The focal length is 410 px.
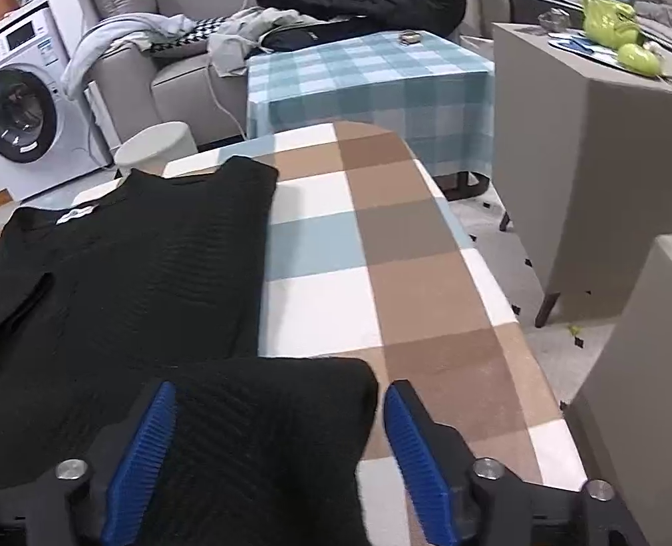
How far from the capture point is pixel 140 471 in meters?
0.08

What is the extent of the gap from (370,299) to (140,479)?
194mm

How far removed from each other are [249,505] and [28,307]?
0.28 metres

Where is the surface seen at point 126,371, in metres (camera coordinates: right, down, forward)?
(-0.121, 0.058, 0.211)

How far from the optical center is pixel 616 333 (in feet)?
0.82

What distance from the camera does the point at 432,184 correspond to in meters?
0.34

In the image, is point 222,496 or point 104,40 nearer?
point 222,496

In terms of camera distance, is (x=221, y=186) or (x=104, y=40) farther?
(x=104, y=40)

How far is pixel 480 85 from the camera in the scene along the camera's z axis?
2.858ft

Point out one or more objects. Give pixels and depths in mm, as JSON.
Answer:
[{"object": "sweater", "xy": [141, 267], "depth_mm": 295}, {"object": "blue check cloth", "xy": [366, 88], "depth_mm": 862}]

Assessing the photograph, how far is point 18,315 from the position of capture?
0.27 meters

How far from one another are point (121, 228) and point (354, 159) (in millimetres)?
236

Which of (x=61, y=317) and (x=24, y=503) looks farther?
(x=61, y=317)

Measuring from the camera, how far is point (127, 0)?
1.38 metres

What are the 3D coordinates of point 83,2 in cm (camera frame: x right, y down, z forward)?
(-105.5, -123.2, 125.7)

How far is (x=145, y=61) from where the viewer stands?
1.32m

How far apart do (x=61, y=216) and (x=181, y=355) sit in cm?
31.7

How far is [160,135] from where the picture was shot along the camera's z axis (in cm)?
131.8
